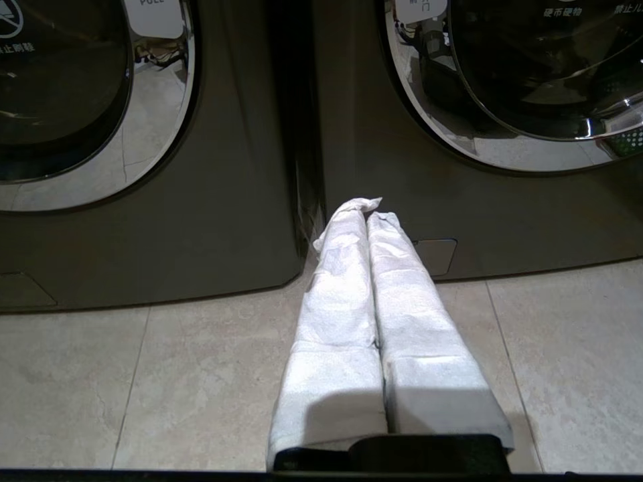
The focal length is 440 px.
If you measured straight from the spot at pixel (444,50) to the spot at pixel (585,395) with a ruler, what would you get? Give it in metres. Answer: I get 0.607 m.
Quick one: the spot at pixel (574,88) nearer the lens than the spot at pixel (404,209)? Answer: Yes.
Between the spot at pixel (404,209) and the spot at pixel (274,354), how far is it? Give it in metres. Answer: Around 0.351 m.
